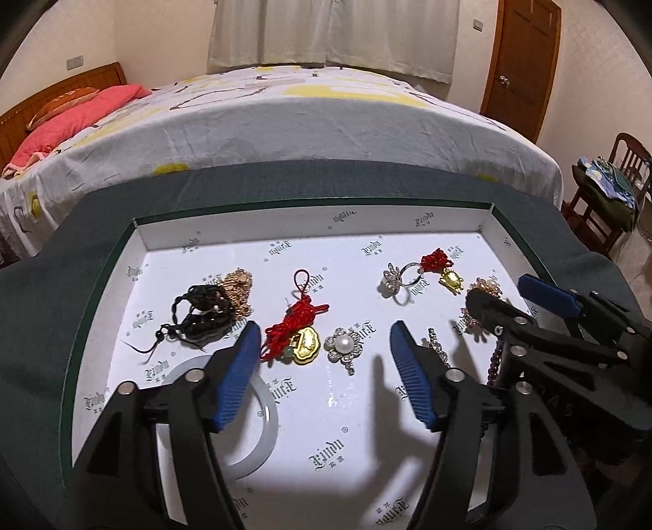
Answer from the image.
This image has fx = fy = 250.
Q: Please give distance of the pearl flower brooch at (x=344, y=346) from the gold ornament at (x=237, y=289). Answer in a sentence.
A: The gold ornament at (x=237, y=289) lies at a distance from the pearl flower brooch at (x=344, y=346) of about 0.075 m.
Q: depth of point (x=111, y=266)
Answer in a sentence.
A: From the viewpoint of this photo, point (x=111, y=266) is 0.133 m away.
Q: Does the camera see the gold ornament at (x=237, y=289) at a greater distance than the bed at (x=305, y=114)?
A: no
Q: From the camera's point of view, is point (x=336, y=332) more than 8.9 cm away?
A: yes
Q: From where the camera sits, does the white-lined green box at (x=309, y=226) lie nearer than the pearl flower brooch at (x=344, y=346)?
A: no
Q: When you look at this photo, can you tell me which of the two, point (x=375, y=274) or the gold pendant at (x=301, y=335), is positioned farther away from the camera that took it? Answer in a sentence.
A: Checking point (x=375, y=274) against the gold pendant at (x=301, y=335), the farther from the camera turns out to be point (x=375, y=274).
